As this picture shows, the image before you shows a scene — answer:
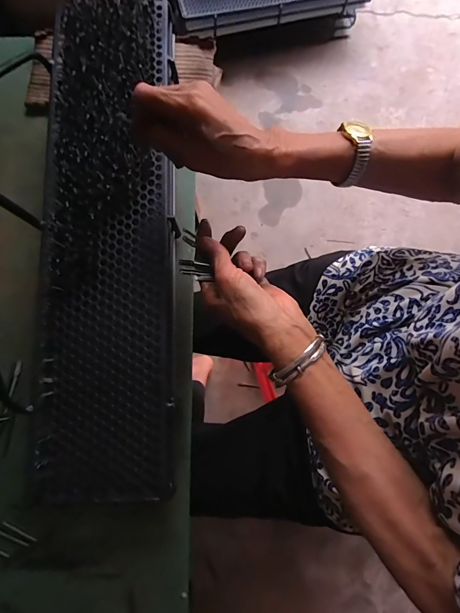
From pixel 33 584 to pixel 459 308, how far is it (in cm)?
52.3

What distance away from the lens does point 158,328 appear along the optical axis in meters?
0.368

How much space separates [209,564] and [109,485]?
73.7cm

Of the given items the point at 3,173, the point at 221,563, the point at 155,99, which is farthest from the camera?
the point at 221,563

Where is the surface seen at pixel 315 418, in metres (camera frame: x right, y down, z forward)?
(0.072, 0.094, 0.285)

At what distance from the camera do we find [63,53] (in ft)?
1.338

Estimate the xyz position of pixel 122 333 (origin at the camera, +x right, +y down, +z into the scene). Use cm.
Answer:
(-11.7, 2.9, 36.8)

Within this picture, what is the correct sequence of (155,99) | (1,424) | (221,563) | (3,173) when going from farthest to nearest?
(221,563) → (3,173) → (1,424) → (155,99)

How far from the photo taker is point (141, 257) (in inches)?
15.08

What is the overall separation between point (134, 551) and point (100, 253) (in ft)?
1.127

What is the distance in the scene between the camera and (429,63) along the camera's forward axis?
3.899 feet

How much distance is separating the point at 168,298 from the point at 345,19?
1326 millimetres

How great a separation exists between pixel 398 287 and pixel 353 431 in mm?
185

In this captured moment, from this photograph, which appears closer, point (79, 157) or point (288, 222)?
point (79, 157)

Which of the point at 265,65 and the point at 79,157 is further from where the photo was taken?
the point at 265,65

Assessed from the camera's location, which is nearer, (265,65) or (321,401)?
(321,401)

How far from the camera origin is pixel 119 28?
15.89 inches

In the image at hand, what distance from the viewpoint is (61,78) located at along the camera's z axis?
1.318 feet

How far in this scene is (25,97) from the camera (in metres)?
0.478

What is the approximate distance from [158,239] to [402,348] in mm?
288

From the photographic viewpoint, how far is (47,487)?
0.338 metres

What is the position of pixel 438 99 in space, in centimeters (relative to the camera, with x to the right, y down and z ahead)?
(72.5, -72.3, 113.4)

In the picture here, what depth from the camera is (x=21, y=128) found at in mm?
488
